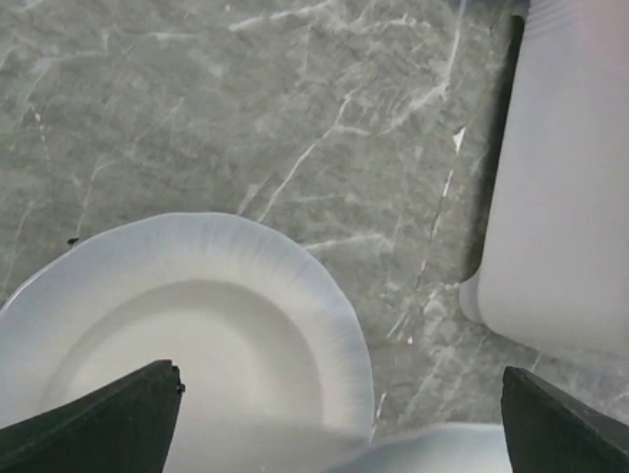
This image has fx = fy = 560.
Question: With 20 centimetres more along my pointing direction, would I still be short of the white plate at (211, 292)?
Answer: No.

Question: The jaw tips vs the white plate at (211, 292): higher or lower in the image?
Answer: Lower.

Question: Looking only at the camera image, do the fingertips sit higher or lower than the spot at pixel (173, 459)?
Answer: Higher.

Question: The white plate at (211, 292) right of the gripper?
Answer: No.

